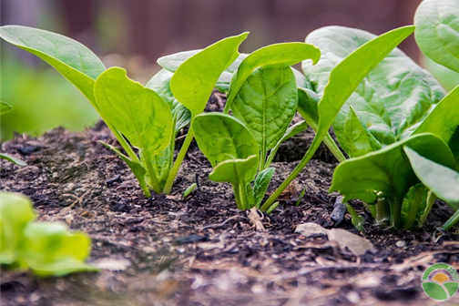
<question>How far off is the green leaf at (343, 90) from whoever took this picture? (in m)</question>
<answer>0.488 m from the camera.</answer>
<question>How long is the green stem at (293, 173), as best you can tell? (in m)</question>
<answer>Estimated 0.062 m.</answer>
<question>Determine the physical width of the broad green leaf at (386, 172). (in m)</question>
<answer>Something like 0.047 m.</answer>
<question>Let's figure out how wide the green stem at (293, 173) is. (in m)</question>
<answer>Looks like 0.004 m.</answer>
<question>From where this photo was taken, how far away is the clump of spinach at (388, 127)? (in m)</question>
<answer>About 0.542 m.</answer>
